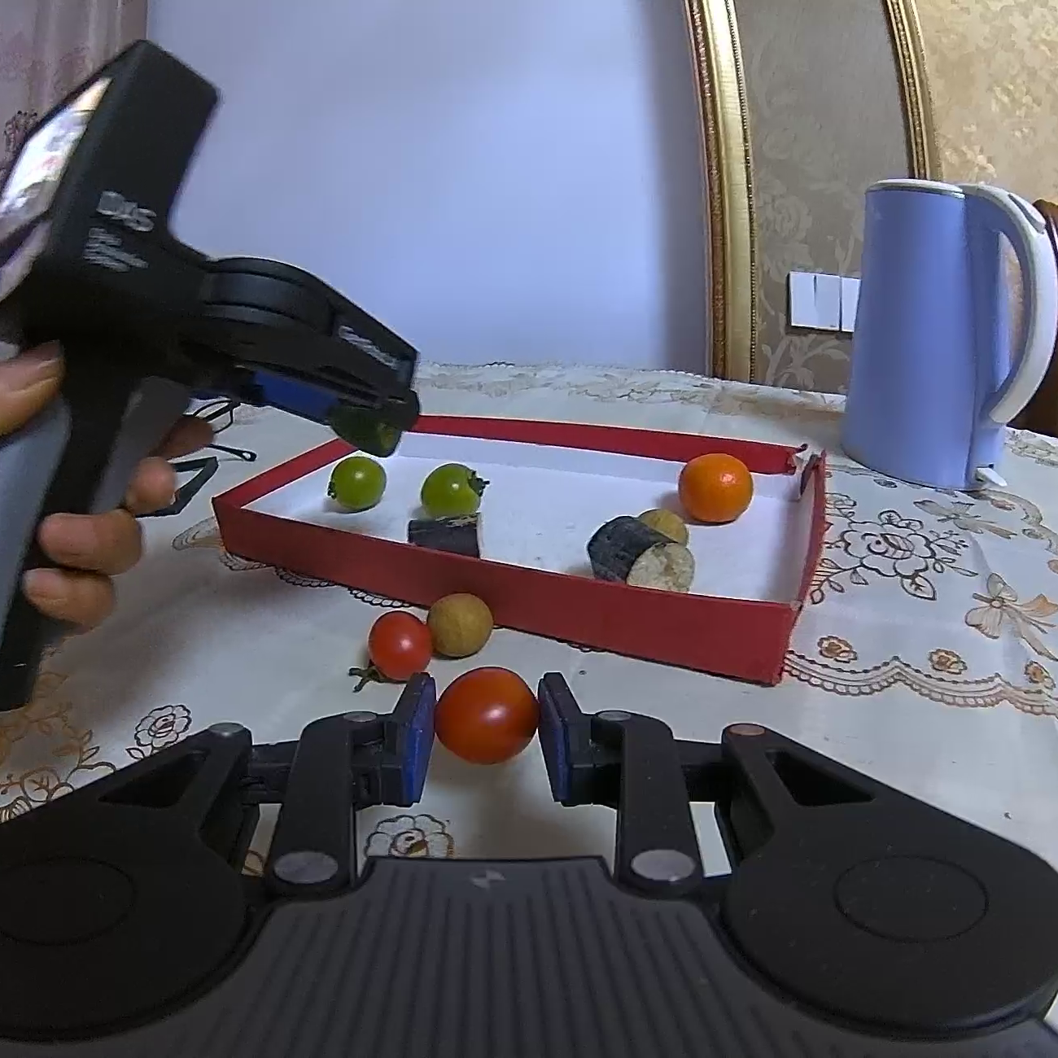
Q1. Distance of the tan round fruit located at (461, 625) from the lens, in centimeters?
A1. 23.4 centimeters or so.

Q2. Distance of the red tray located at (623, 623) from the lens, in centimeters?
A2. 22.3 centimeters or so.

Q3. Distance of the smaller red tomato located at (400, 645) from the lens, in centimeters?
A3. 22.8 centimeters or so.

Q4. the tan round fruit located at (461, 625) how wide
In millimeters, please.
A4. I'd say 25 millimeters.

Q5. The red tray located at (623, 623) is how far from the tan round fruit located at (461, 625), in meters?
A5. Close to 0.062 meters.

